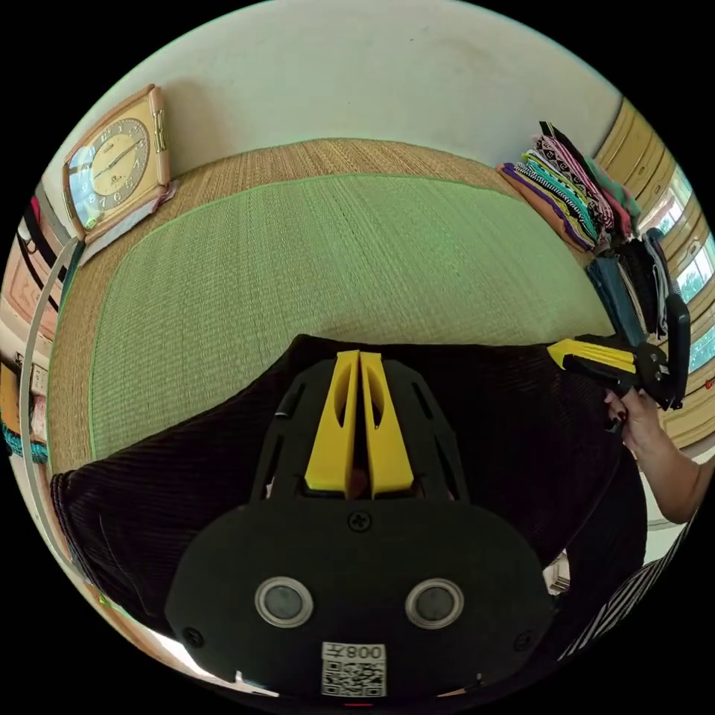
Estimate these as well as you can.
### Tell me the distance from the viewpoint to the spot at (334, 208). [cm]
36.0

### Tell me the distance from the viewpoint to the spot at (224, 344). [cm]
25.4

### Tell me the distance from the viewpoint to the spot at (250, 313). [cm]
27.2

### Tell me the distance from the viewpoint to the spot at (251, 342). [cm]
25.9

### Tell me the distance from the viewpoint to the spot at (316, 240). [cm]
32.6

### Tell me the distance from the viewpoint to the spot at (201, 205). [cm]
33.3

